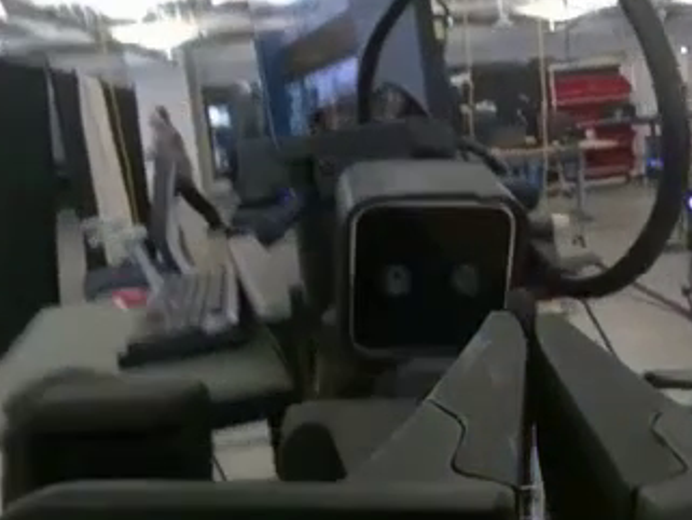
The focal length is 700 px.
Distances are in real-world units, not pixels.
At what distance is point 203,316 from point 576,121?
13.596 feet

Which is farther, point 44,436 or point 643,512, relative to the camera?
point 44,436

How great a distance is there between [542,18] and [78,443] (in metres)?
4.79

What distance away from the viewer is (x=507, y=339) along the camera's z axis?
0.303 feet

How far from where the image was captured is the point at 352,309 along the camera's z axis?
0.18m

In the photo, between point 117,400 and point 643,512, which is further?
point 117,400

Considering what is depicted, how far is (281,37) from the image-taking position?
3.647 ft

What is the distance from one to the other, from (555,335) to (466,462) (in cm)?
3.7

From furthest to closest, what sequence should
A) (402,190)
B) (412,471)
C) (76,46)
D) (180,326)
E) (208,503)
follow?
(76,46), (180,326), (402,190), (412,471), (208,503)

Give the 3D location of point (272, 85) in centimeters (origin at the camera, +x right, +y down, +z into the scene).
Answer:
(-12.2, -30.1, 121.5)

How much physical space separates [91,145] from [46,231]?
0.78 m

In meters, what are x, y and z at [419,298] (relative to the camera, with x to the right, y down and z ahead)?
(0.019, 0.010, 0.181)

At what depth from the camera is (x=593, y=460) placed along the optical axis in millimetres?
69

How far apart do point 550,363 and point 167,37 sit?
4544 mm

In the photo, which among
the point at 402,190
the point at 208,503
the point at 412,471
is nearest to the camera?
the point at 208,503

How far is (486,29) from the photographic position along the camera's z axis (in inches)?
178.77

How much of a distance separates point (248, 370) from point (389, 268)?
68.8cm

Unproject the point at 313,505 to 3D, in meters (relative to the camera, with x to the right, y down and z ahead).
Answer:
(-0.001, 0.012, 0.037)

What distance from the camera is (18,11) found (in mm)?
4312

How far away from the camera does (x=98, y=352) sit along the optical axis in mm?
940

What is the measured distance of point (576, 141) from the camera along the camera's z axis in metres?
4.60

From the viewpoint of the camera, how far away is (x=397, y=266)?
0.18 metres

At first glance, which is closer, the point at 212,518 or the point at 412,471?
the point at 212,518
